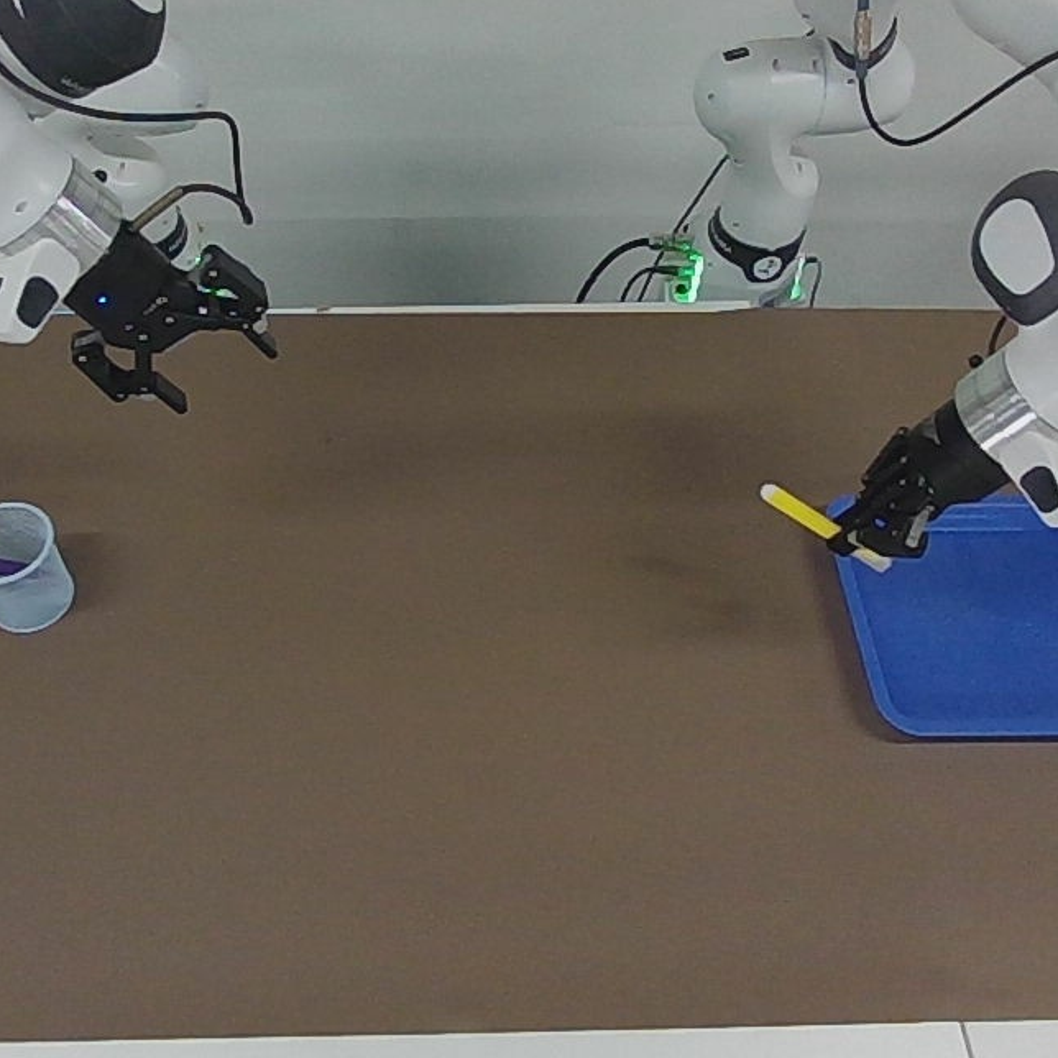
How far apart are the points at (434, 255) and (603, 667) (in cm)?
121.4
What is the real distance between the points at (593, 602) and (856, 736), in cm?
27.2
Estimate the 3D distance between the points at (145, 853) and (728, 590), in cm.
60.2
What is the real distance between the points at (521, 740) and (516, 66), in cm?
120.3
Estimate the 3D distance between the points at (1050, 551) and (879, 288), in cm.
120.0
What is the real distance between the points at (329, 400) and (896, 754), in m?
0.694
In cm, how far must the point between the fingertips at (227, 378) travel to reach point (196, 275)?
11.0
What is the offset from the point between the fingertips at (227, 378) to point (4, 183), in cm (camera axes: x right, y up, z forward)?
-8.8, 9.2, -21.2
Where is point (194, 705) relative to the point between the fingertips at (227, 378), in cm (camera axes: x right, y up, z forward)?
-5.6, -29.1, 11.3
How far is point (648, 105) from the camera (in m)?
1.740
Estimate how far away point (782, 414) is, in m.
1.151
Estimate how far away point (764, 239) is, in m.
1.286
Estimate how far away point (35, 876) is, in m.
0.847
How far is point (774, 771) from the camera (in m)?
0.916
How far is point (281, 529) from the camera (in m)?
1.055
